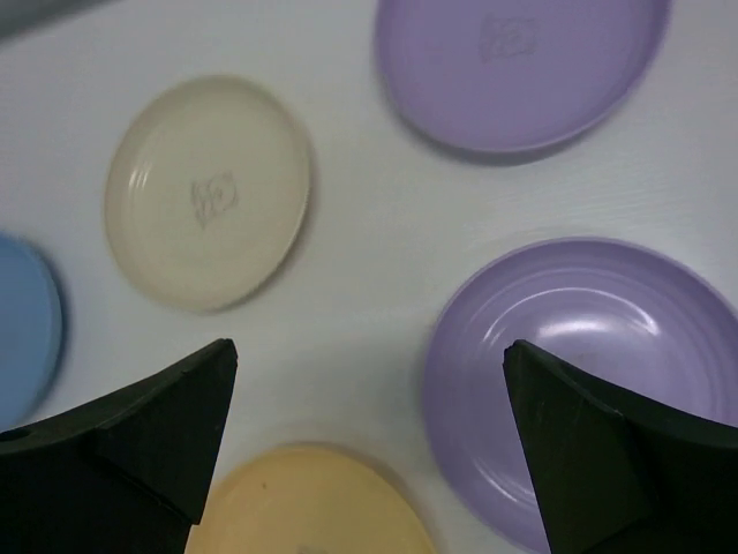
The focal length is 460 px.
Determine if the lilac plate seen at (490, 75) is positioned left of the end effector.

no

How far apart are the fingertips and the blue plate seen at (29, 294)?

~0.443 meters

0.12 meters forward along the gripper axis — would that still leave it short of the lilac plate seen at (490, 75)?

yes

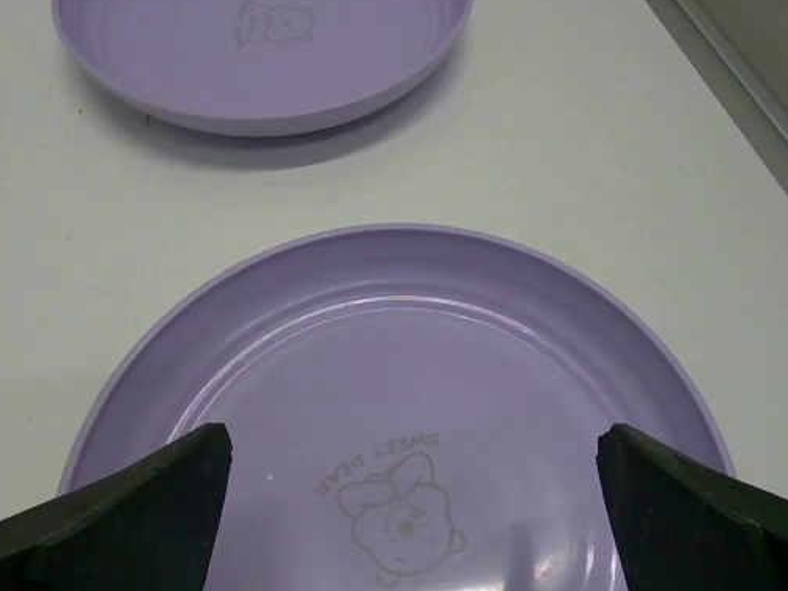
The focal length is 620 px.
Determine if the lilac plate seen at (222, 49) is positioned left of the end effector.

yes

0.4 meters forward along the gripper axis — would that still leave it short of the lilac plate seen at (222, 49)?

no

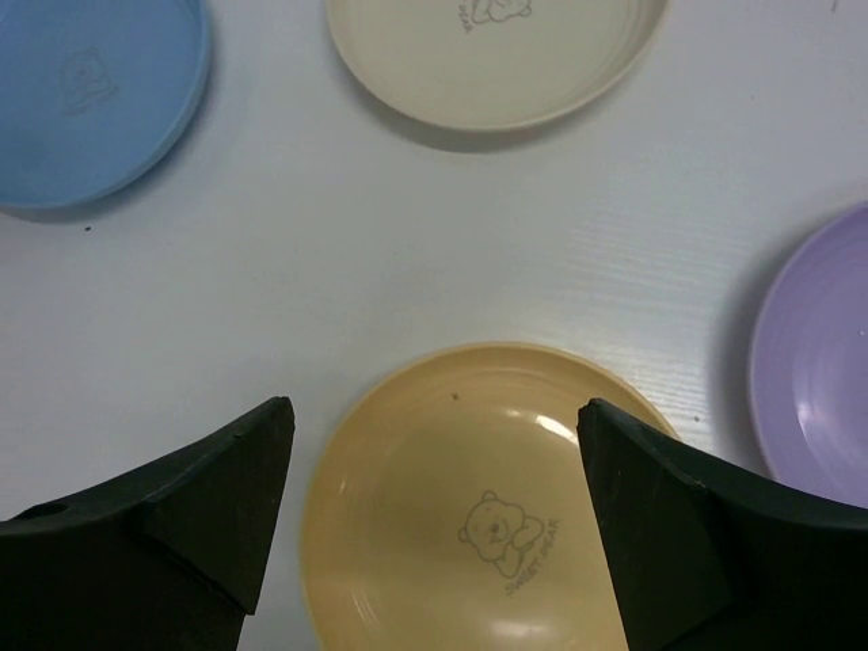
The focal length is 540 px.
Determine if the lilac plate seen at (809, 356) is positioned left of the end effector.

no

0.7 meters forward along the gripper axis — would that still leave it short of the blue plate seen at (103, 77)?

no

